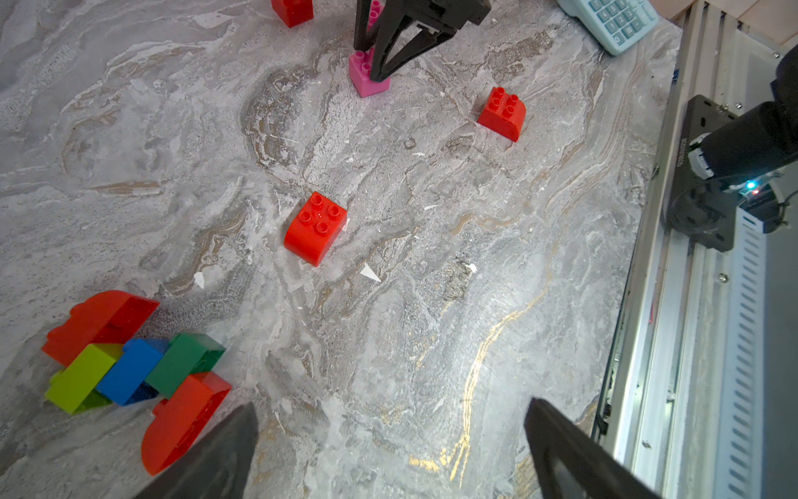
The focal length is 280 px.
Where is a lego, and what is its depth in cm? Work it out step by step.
Pixel: (314, 229)
Edges: (298, 255), (332, 201)
Size in the image = sqrt((332 - 298)**2 + (255 - 201)**2) = 64 px
Real size ~ 4.8 cm
Distance from the camera = focal length * real size / size in the image = 280 * 4.8 / 64 = 21.0 cm
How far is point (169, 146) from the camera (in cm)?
24.1
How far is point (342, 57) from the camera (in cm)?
29.7
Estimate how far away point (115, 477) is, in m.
0.176
